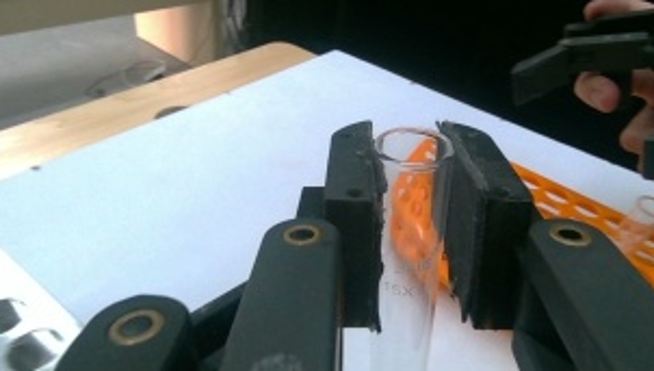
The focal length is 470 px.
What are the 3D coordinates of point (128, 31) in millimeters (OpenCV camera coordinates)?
(-949, -742, 2281)

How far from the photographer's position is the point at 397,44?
1.298 m

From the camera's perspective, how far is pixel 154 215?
0.359 metres

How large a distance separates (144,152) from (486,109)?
951 millimetres

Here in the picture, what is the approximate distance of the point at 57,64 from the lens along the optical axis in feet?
6.427

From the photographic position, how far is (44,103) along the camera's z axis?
171.6 centimetres

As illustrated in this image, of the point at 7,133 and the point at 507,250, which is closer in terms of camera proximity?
the point at 507,250

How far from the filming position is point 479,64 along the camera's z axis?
1.133 metres

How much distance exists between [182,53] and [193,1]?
0.327 meters

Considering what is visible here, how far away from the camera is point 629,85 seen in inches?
10.31

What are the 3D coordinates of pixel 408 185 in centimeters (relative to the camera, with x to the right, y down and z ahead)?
(1.6, 0.0, 9.1)

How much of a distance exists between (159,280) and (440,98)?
1.257 feet

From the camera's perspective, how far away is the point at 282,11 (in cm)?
146.8

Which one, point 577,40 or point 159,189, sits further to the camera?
point 159,189

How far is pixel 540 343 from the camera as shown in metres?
0.075

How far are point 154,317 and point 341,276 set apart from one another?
1.07 inches

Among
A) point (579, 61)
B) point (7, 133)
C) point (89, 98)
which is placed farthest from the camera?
point (89, 98)
